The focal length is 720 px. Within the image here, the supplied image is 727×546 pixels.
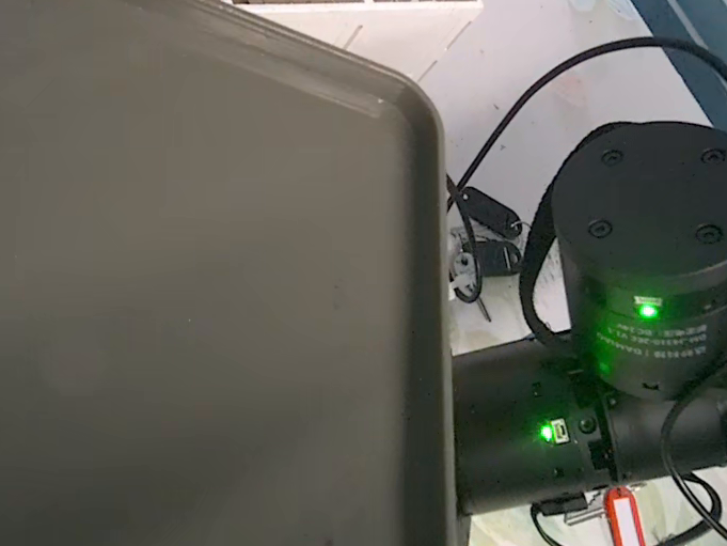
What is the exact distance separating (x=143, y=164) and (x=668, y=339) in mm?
152

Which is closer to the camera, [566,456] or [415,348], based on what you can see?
[415,348]

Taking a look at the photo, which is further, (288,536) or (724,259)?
(724,259)

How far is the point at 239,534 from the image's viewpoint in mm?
121

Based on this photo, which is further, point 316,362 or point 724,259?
point 724,259

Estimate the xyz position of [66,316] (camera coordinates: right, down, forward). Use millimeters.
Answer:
(-49, 7, 118)

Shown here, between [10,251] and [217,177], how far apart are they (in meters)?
0.040

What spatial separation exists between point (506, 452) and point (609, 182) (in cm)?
9.7

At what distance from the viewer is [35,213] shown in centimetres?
12.1

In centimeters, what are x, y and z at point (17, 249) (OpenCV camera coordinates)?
(-5.8, -0.4, 11.8)

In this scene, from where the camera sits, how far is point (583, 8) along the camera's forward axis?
0.622m

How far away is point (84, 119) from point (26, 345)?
0.133ft

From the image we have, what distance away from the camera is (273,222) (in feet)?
0.467

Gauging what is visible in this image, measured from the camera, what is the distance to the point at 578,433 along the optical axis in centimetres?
25.0

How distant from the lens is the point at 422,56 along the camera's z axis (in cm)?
42.9

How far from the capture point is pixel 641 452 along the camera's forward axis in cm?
24.4

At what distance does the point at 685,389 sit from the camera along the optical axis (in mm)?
225

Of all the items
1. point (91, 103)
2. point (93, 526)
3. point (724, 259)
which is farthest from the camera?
point (724, 259)

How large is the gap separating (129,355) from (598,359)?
0.157m

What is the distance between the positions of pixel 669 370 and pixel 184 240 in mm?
154

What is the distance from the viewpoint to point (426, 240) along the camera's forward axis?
0.508ft

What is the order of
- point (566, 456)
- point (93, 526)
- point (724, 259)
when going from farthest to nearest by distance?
point (566, 456) → point (724, 259) → point (93, 526)

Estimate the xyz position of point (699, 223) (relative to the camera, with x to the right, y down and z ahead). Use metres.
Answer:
(0.090, -0.013, 0.196)
